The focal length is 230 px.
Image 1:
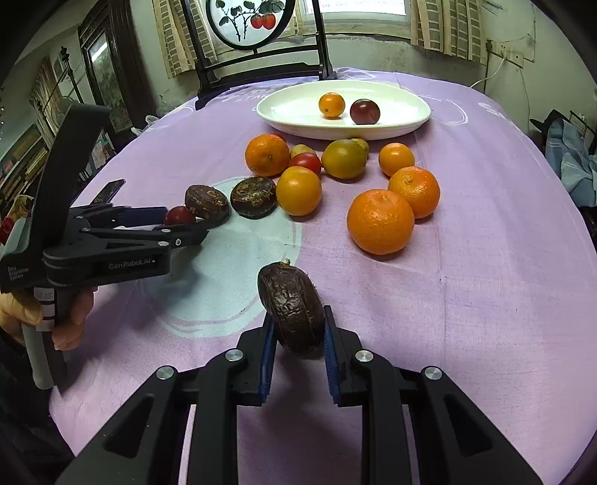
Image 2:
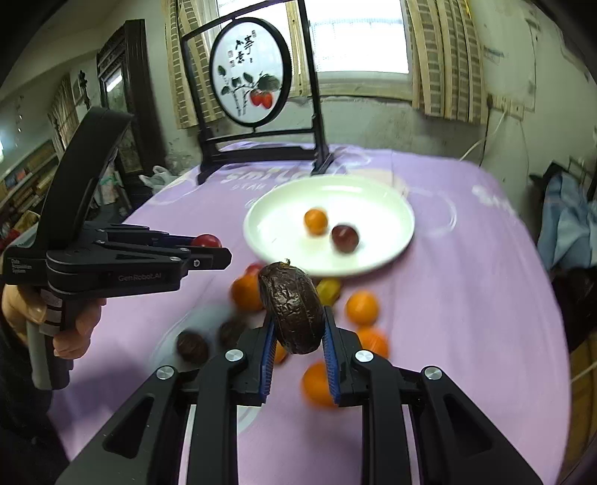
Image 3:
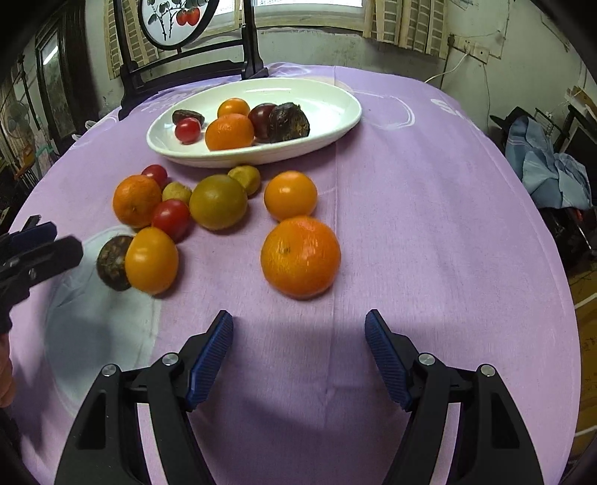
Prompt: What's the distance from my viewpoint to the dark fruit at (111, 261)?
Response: about 0.120 m

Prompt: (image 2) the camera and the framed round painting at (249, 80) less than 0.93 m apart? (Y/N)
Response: Y

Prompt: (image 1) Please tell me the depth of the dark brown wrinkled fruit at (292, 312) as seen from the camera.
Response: about 0.091 m

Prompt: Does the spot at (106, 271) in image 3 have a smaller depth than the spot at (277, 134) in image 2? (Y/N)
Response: Y

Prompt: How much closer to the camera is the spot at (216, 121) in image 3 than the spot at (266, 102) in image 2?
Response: 0.257 m

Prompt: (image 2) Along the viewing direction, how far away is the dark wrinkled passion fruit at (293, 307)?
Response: about 0.092 m

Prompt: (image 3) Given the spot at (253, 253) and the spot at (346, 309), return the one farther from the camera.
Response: the spot at (253, 253)

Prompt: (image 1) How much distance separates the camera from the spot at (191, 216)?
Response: about 0.183 m

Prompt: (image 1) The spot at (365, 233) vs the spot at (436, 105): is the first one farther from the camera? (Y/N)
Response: N

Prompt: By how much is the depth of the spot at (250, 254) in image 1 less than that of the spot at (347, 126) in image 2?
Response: 0.819 m

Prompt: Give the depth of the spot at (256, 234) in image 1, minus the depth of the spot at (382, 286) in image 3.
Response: 0.053 m

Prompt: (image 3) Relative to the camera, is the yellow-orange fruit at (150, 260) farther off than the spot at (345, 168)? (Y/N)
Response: N

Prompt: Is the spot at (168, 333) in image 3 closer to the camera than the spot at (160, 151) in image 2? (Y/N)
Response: Y

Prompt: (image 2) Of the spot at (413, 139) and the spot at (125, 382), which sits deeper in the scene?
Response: the spot at (413, 139)

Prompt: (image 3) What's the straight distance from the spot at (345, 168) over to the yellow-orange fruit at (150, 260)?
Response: about 0.168 m

